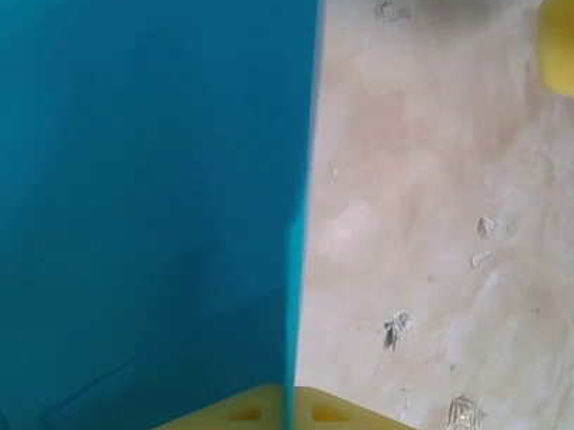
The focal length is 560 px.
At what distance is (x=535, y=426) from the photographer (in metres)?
0.192

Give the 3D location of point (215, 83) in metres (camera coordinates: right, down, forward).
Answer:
(-0.013, -0.025, 0.104)

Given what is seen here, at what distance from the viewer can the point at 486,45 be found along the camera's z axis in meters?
0.168

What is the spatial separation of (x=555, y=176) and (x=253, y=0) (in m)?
0.140

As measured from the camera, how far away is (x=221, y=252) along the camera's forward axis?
10.5cm

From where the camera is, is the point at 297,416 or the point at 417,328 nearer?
the point at 297,416

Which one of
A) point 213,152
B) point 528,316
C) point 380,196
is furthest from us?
point 528,316

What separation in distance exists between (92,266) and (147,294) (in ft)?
0.037

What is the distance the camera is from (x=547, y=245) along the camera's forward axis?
0.197 meters

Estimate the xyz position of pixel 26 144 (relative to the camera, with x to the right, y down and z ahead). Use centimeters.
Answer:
(-3.9, -1.1, 8.2)

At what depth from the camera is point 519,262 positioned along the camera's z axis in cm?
18.3

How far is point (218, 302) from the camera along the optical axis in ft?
0.345

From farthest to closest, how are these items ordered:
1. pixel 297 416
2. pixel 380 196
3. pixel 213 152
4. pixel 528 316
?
1. pixel 528 316
2. pixel 380 196
3. pixel 213 152
4. pixel 297 416

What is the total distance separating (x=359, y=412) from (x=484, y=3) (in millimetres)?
137

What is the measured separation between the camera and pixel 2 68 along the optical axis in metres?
0.079

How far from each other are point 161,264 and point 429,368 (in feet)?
0.288

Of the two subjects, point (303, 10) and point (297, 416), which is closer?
point (297, 416)

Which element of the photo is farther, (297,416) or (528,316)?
(528,316)

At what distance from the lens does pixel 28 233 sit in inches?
3.24

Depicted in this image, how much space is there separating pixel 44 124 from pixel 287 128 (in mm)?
50

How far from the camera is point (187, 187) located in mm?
100

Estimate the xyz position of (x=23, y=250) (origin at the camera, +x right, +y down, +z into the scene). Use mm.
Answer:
(-39, 5, 82)

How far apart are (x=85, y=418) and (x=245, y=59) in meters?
0.071
